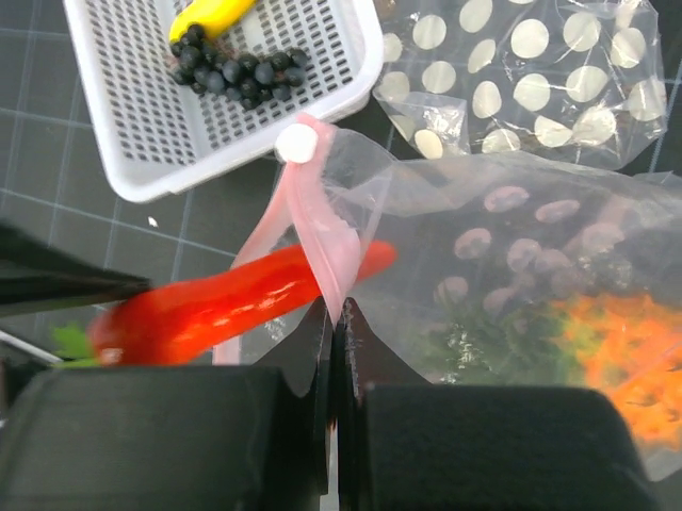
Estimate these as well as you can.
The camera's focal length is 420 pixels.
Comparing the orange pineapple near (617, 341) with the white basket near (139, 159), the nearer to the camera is the orange pineapple.
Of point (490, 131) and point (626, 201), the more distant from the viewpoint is point (490, 131).
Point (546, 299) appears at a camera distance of 29 cm.
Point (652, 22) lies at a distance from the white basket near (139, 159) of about 43 cm.
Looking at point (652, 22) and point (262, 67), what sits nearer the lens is point (652, 22).
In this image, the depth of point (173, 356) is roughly 17 cm.
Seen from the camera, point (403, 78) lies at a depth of 38 cm.
